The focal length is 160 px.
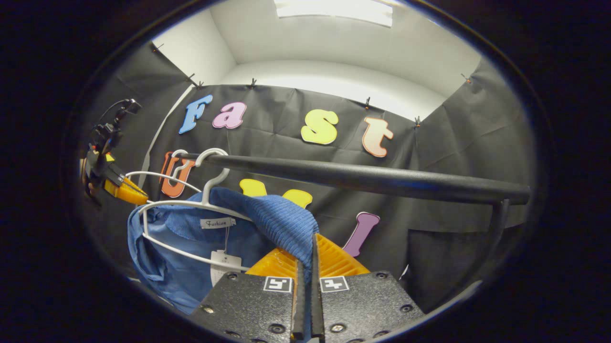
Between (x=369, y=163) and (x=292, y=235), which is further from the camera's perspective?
(x=369, y=163)

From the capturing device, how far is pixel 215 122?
0.781 metres

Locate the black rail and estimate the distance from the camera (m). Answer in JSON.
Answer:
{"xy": [362, 178], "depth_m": 0.088}

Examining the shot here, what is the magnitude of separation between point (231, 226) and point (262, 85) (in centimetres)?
110.3

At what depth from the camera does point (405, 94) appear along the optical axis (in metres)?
1.445

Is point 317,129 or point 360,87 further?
point 360,87

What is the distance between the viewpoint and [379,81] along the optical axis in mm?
1516

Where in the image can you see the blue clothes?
(191, 247)

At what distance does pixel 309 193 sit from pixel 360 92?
152.0 centimetres

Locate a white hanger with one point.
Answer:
(191, 205)

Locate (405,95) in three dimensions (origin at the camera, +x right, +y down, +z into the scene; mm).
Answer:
(1298, -1170, 1437)

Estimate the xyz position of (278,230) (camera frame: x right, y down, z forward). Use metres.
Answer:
(-0.024, 0.053, 0.119)

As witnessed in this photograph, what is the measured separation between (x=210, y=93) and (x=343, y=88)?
1394 millimetres

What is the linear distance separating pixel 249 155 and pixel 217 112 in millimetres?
457

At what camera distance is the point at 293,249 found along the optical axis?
0.338ft

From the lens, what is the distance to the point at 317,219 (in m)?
0.659

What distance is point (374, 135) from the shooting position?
0.769 meters

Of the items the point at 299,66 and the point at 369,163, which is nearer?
the point at 369,163

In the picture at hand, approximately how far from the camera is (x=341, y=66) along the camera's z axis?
64.29 inches

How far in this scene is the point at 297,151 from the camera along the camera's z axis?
75.2cm
